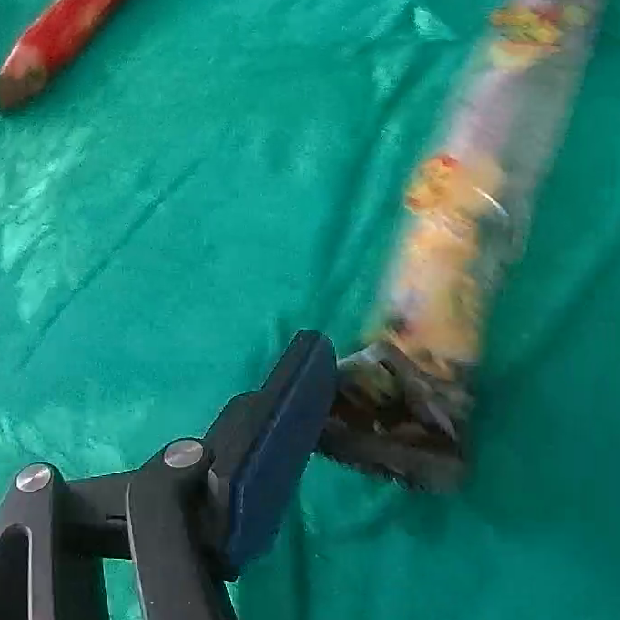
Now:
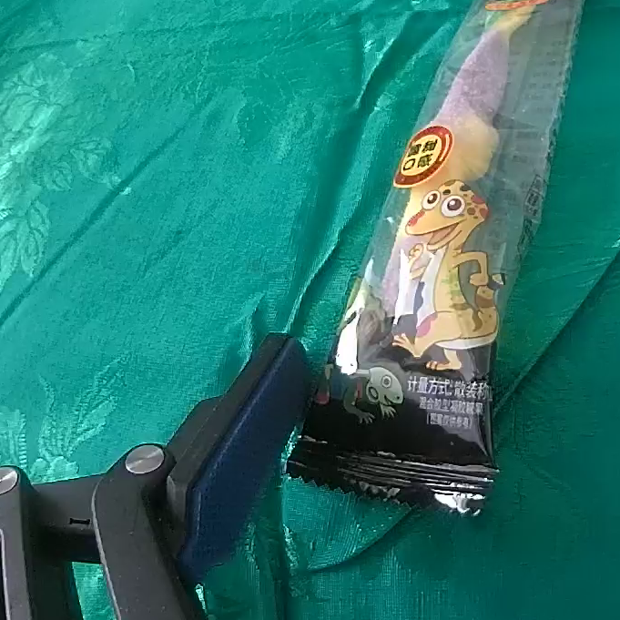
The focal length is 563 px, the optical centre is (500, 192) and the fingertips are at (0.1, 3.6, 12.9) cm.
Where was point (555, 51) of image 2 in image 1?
[556, 84]
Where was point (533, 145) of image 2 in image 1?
[529, 172]
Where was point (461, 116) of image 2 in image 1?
[467, 146]
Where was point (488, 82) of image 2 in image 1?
[494, 115]
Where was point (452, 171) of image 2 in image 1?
[458, 198]
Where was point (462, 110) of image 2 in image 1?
[469, 141]
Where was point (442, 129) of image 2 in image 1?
[450, 159]
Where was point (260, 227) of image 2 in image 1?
[284, 243]
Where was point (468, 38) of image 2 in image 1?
[475, 72]
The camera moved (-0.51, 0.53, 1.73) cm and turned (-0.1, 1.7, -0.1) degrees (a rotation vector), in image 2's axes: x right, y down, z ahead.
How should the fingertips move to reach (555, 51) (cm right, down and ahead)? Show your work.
Same point in image 1: (556, 84)
Lens distortion: small
Without the rotation = (556, 84) rotated by (0.1, -1.7, 0.1) degrees = (539, 83)
Shift in y = 83 − 51 = 32 px
Pixels from centre = 83 − 192 = -109 px
Depth = (focal length × move down − pixels from centre × move ahead) ÷ shift = (563 × 0.53 − (-109) × 1.73) ÷ 32 = (298.39 − (-188.57)) ÷ 32 = 486.96 ÷ 32 = 15.2 cm
Right of the camera = (x − centre x) × depth ÷ focal length = (555 − 500) × 15.2 ÷ 563 = 1.5 cm
Down from the camera = (y − centre y) × depth ÷ focal length = (51 − 192) × 15.2 ÷ 563 = -3.8 cm
From the fingertips = (right, down, depth) − fingertips = (1.5, -3.8, 15.2) − (0.1, 3.6, 12.9) = (1.4, -7.4, 2.3) cm
Would the fingertips close on that exact spot? no
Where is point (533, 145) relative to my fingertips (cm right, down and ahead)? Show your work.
Same point in image 1: (529, 172)
Lens distortion: small
Without the rotation = (529, 172) rotated by (0.1, -1.7, 0.1) degrees = (512, 171)
Shift in y = 171 − 145 = 26 px
Pixels from centre = 171 − 192 = -21 px
Depth = (focal length × move down − pixels from centre × move ahead) ÷ shift = (563 × 0.53 − (-21) × 1.73) ÷ 26 = (298.39 − (-36.33)) ÷ 26 = 334.72 ÷ 26 = 12.9 cm
Right of the camera = (x − centre x) × depth ÷ focal length = (533 − 500) × 12.9 ÷ 563 = 0.8 cm
Down from the camera = (y − centre y) × depth ÷ focal length = (145 − 192) × 12.9 ÷ 563 = -1.1 cm
From the fingertips = (right, down, depth) − fingertips = (0.8, -1.1, 12.9) − (0.1, 3.6, 12.9) = (0.7, -4.7, 0.0) cm
Would the fingertips close on that exact spot? no
